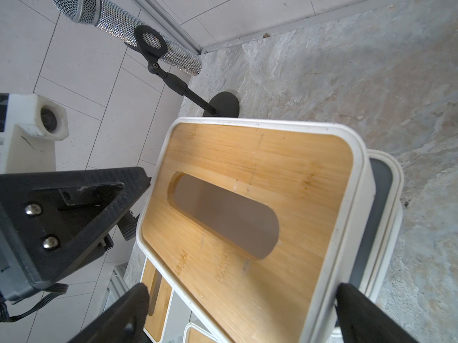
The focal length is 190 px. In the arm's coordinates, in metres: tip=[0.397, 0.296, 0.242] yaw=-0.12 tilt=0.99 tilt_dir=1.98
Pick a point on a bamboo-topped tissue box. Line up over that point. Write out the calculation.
Bamboo-topped tissue box: at (244, 154)
Where the gripper would land: (260, 287)
Error right in the image ≈ -0.006 m
Error up in the image ≈ 0.076 m
Image right, in the arm's axes = (cos(yaw), sin(yaw)) = (cos(-0.12), sin(-0.12)) = (0.993, -0.120)
Image up, in the arm's axes = (-sin(yaw), cos(yaw)) = (0.120, 0.993)
Move = error right × image right + error up × image up = -0.006 × (0.993, -0.120) + 0.076 × (0.120, 0.993) = (0.003, 0.076) m
Target = tip + move = (0.397, 0.296) + (0.003, 0.076) = (0.400, 0.372) m
Distance to move = √(0.003² + 0.076²) = 0.076 m
Lined up to begin with (within 0.02 m)? 0.076 ≥ 0.02, so no
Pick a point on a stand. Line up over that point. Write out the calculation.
Stand: at (142, 29)
Where the gripper would land: (260, 287)
Error right in the image ≈ -0.197 m
Error up in the image ≈ 0.337 m
Image right, in the arm's axes = (cos(yaw), sin(yaw)) = (cos(-0.12), sin(-0.12)) = (0.993, -0.120)
Image up, in the arm's axes = (-sin(yaw), cos(yaw)) = (0.120, 0.993)
Move = error right × image right + error up × image up = -0.197 × (0.993, -0.120) + 0.337 × (0.120, 0.993) = (-0.155, 0.358) m
Target = tip + move = (0.397, 0.296) + (-0.155, 0.358) = (0.242, 0.654) m
Distance to move = √((-0.155)² + 0.358²) = 0.390 m
Lined up to begin with (within 0.02 m)? 0.390 ≥ 0.02, so no
